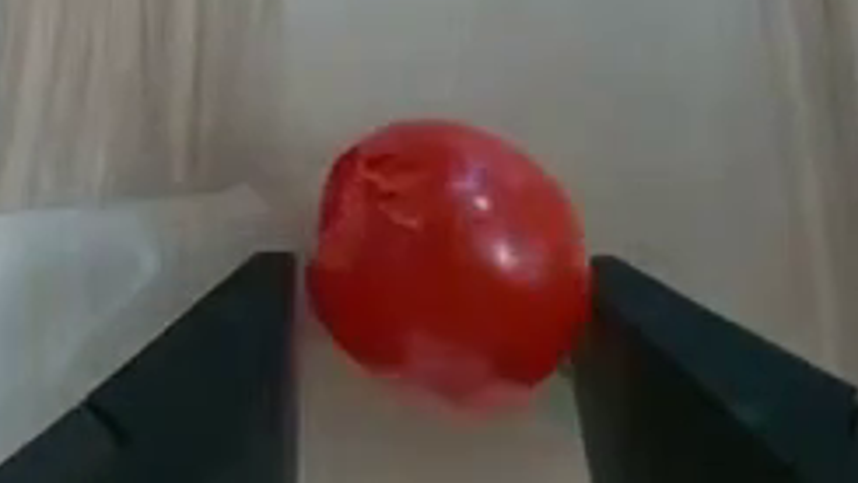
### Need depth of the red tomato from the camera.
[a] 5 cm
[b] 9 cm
b

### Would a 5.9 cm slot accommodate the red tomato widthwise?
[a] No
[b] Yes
b

